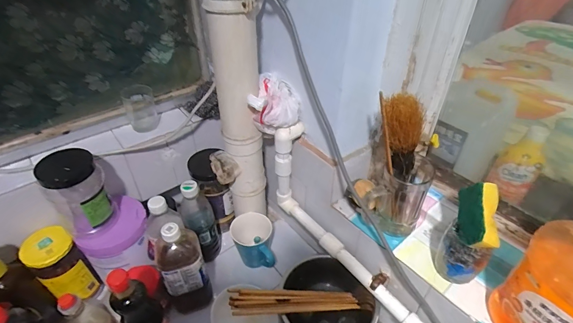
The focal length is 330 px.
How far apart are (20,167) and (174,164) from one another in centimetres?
27.4

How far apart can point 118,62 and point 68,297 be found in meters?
0.444

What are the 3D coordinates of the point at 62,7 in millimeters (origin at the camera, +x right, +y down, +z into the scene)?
(-398, -272, 589)

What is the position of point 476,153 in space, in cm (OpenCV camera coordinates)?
(35.8, -1.5, 62.6)

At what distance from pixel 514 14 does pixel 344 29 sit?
120.2 centimetres

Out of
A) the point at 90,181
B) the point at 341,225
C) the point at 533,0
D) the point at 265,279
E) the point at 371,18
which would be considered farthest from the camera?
the point at 533,0

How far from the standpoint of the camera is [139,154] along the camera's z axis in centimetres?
68.0

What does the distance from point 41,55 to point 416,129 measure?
0.736 metres

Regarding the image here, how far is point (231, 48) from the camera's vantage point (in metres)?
0.521

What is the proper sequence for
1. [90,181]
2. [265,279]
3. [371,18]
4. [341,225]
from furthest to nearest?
[265,279], [341,225], [90,181], [371,18]

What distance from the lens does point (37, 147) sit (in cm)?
62.7

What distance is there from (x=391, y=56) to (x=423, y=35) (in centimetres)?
5.5

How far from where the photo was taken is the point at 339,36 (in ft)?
1.593

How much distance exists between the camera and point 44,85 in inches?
25.44

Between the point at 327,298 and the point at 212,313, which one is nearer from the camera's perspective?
the point at 212,313

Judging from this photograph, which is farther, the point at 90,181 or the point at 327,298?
the point at 327,298

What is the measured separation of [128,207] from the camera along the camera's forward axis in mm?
653

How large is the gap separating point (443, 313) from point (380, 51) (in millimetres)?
439

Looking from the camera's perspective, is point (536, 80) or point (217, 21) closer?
point (217, 21)

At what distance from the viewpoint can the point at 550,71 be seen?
832 mm

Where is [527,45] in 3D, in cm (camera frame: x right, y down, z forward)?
(69.7, -33.6, 96.4)

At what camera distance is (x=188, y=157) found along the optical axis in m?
0.760

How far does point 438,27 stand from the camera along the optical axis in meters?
0.508
